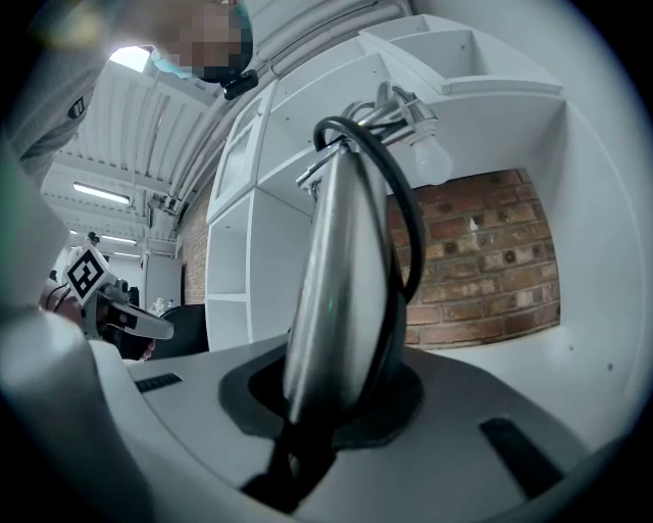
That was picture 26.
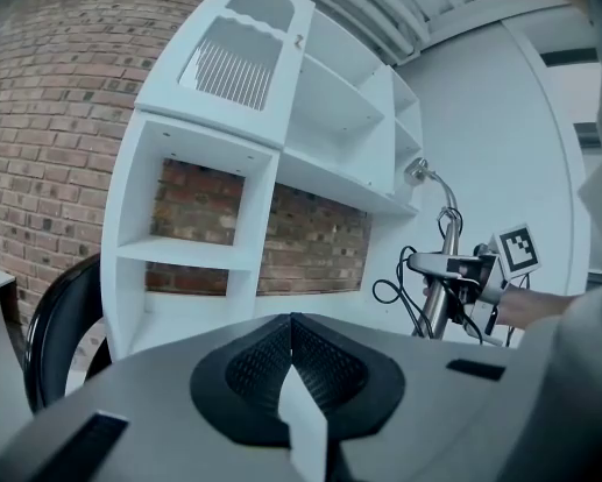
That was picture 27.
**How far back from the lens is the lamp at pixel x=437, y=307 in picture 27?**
21 cm.

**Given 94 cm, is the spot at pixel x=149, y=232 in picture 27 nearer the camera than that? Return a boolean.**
True

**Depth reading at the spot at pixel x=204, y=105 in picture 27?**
22 cm.

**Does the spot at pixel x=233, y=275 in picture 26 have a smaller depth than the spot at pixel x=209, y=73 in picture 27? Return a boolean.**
False

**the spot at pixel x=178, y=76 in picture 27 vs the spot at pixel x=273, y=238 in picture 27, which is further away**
The spot at pixel x=273, y=238 in picture 27.

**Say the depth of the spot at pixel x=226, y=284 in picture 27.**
59 cm.

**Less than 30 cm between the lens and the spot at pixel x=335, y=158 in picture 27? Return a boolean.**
False

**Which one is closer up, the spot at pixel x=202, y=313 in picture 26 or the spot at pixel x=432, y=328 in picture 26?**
The spot at pixel x=432, y=328 in picture 26.

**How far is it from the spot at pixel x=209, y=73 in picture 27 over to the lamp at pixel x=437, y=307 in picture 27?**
54 cm.

